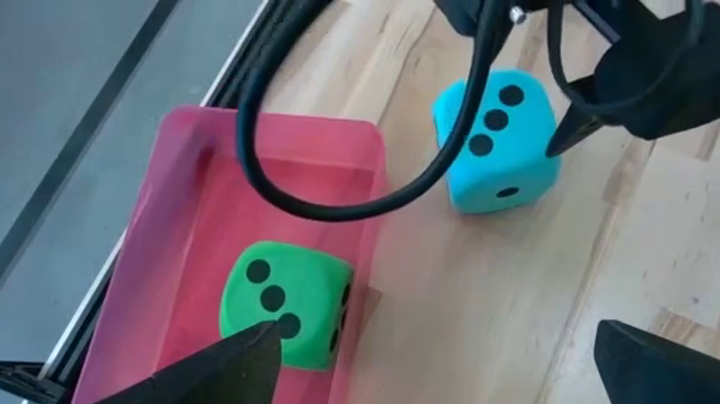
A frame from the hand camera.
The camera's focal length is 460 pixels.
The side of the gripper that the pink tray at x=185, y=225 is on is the left.
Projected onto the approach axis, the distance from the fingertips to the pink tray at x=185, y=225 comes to 295mm.
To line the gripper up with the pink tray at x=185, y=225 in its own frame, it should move 203mm to the left and 57mm down.
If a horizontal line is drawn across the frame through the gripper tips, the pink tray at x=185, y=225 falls above it.
